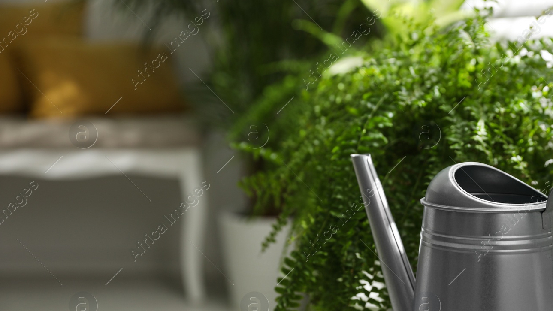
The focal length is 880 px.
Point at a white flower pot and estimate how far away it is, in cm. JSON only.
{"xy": [250, 255], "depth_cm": 215.2}
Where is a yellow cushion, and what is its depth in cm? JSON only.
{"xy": [98, 78], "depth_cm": 232.8}
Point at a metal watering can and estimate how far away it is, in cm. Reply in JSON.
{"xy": [485, 296], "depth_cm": 75.1}
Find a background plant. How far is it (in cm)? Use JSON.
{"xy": [410, 146], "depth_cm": 96.3}
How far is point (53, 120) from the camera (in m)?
2.205
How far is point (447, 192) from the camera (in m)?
0.758
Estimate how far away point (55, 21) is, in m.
2.420
